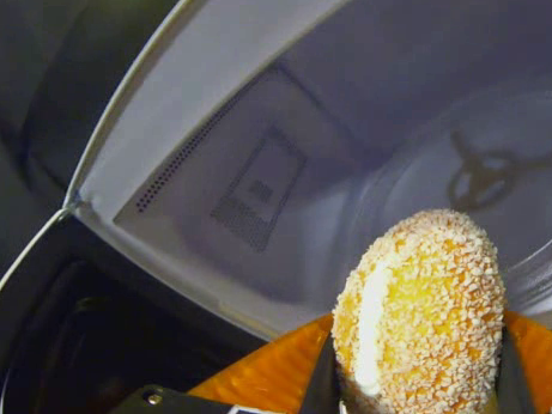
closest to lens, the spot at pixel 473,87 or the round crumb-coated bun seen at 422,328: the round crumb-coated bun seen at 422,328
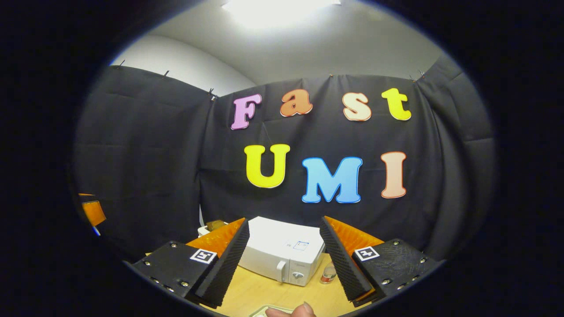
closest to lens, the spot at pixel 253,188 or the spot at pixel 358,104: the spot at pixel 358,104
